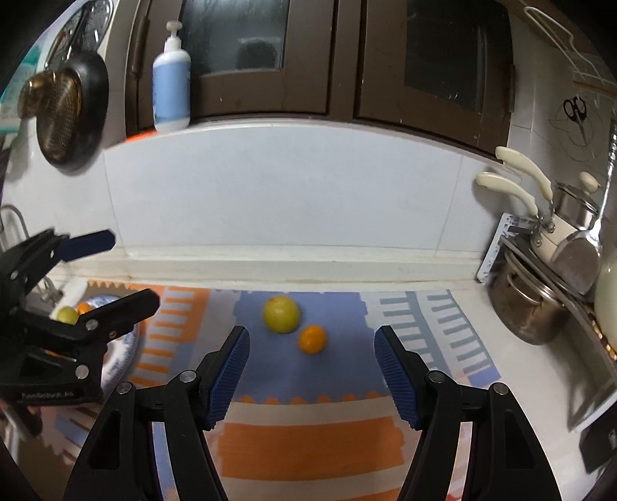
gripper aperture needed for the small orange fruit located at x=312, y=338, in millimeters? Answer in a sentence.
The small orange fruit located at x=312, y=338 is roughly 33 millimeters across.

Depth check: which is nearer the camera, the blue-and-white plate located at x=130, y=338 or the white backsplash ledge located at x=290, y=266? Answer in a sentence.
Out of the blue-and-white plate located at x=130, y=338 and the white backsplash ledge located at x=290, y=266, closest to the camera is the blue-and-white plate.

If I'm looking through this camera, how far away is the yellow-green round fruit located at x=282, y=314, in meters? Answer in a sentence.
The distance from the camera to the yellow-green round fruit located at x=282, y=314 is 0.284 meters.

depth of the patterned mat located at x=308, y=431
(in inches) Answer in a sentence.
Looking through the camera, the patterned mat located at x=308, y=431 is about 7.8 inches away.

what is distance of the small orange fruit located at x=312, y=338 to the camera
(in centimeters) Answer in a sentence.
The estimated depth of the small orange fruit located at x=312, y=338 from the camera is 27.2 centimeters.

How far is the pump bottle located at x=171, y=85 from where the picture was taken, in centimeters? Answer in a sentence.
The pump bottle located at x=171, y=85 has a depth from the camera of 21.6 centimeters.

